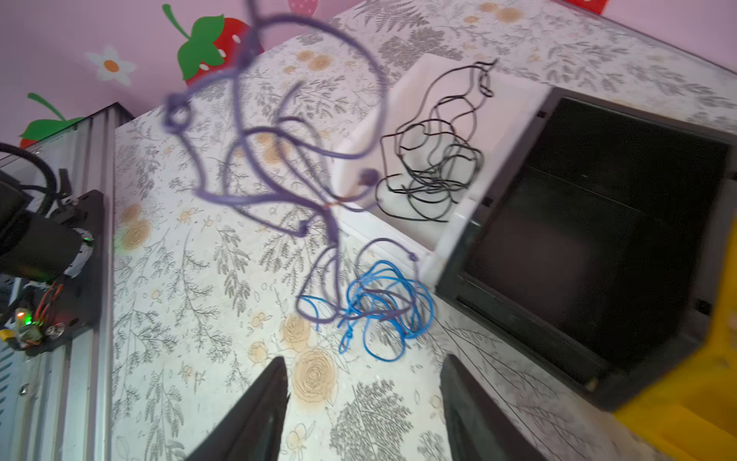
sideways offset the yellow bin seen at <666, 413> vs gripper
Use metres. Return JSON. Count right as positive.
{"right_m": 0.164}
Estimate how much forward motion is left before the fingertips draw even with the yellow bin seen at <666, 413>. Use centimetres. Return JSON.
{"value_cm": 1.7}
